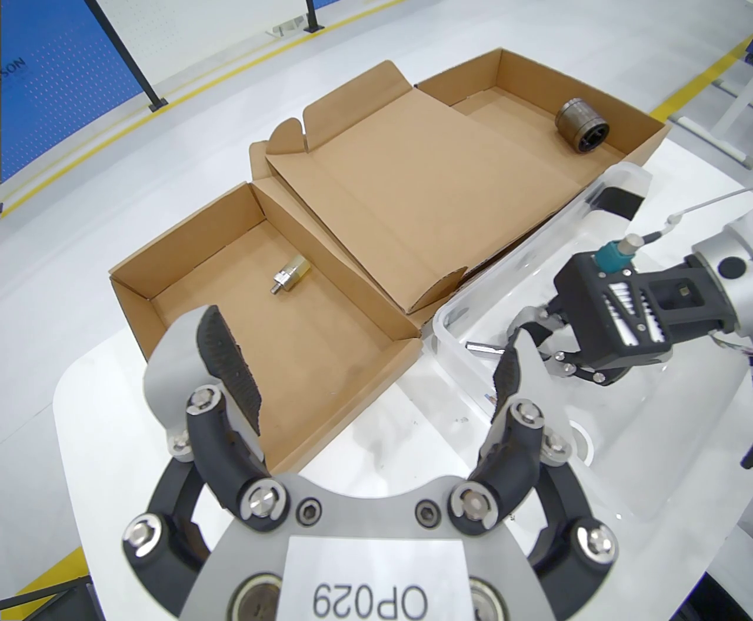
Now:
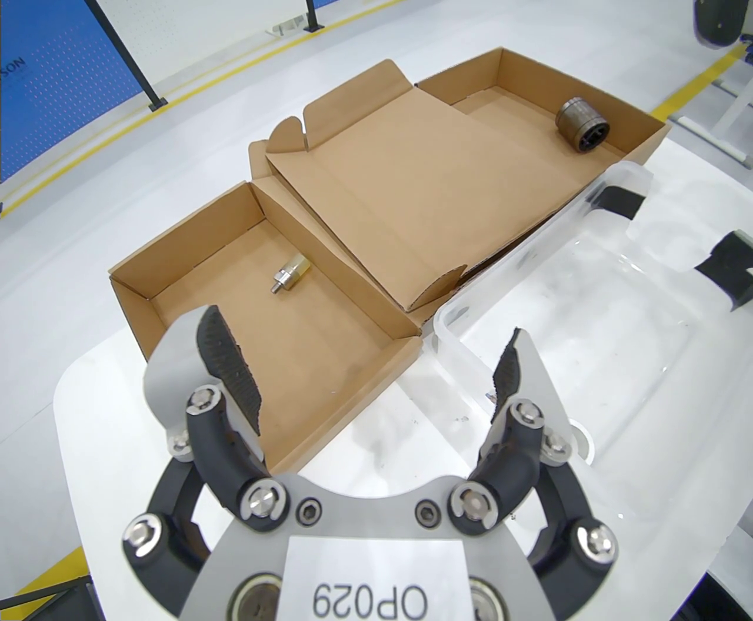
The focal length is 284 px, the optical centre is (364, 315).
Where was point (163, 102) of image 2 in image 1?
[164, 103]
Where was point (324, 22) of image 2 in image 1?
[324, 23]
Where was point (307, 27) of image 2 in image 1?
[307, 27]
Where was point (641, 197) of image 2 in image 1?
[640, 198]
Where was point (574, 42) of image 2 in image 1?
[574, 43]
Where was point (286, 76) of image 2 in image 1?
[286, 77]
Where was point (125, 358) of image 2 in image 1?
[125, 358]
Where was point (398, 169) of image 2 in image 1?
[398, 170]
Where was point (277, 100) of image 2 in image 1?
[277, 100]
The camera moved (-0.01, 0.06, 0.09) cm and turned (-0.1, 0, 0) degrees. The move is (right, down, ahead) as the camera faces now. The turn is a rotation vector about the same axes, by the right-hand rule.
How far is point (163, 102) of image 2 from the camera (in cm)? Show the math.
Match in image 1: (164, 103)
Lens distortion: too large to triangulate
Estimated depth ≈ 200.5 cm
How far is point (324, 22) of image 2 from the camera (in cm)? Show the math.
Match in image 1: (324, 23)
Lens distortion: too large to triangulate
Estimated depth ≈ 233.4 cm
